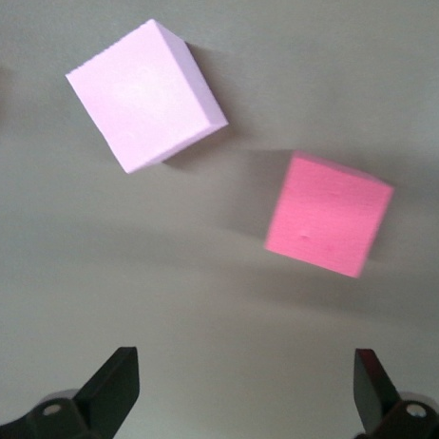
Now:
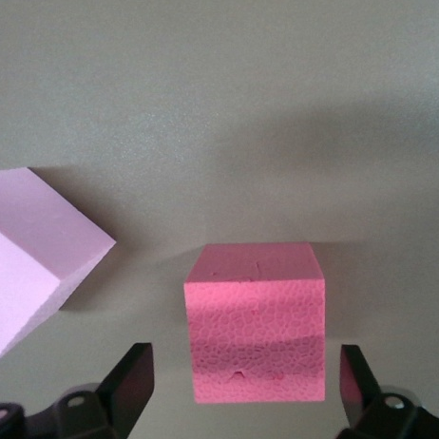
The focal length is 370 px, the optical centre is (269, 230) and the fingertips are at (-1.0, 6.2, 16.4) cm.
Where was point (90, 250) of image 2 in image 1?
[219, 118]
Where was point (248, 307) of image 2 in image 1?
[332, 190]
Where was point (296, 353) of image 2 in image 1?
[351, 236]
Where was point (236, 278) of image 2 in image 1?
[329, 168]
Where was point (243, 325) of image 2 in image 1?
[324, 202]
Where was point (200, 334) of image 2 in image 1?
[290, 198]
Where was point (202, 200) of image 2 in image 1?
[303, 113]
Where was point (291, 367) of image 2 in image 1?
[343, 245]
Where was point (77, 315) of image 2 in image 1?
[174, 171]
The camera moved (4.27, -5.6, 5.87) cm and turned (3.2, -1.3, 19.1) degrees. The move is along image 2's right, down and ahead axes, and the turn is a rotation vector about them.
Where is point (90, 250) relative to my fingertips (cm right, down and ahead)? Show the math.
In image 1: (219, 118)
Lens distortion: small
Corrected for the turn = (219, 118) rotated by (-3.2, 1.3, -19.1) degrees = (198, 161)
Disparity in x = 198 - 90 = 108 px
Pixels from centre = 198 - 269 = -71 px
Depth = (focal length * move right - pixels from centre * move ahead) / disparity = (370 * 4.27 - (-71) * 5.87) / 108 = (1579.9 - (-416.77)) / 108 = 1996.67 / 108 = 18.5 cm
Right of the camera = (x - centre x) * depth / focal length = (90 - 269) * 18.5 / 370 = -8.9 cm
Down from the camera = (y - centre y) * depth / focal length = (250 - 230) * 18.5 / 370 = 1.0 cm
From the fingertips = (right, down, depth) - fingertips = (-8.9, 1.0, 18.5) - (-1.0, 6.2, 16.4) = (-7.9, -5.2, 2.1) cm
Would closing now pinch that exact spot? no
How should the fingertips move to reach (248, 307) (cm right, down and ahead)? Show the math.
In image 1: (332, 190)
Lens distortion: small
Corrected for the turn = (332, 190) rotated by (-3.2, 1.3, -19.1) degrees = (327, 191)
Disparity in y = 191 - 307 = -116 px
Pixels from centre = 191 - 230 = -39 px
Depth = (focal length * move down - pixels from centre * move ahead) / disparity = (370 * (-5.6) - (-39) * 5.87) / (-116) = (-2072 - (-228.93)) / (-116) = -1843.07 / (-116) = 15.9 cm
Right of the camera = (x - centre x) * depth / focal length = (248 - 269) * 15.9 / 370 = -0.9 cm
Down from the camera = (y - centre y) * depth / focal length = (307 - 230) * 15.9 / 370 = 3.3 cm
From the fingertips = (right, down, depth) - fingertips = (-0.9, 3.3, 15.9) - (-1.0, 6.2, 16.4) = (0.1, -2.9, -0.5) cm
Would closing now pinch that exact spot? no
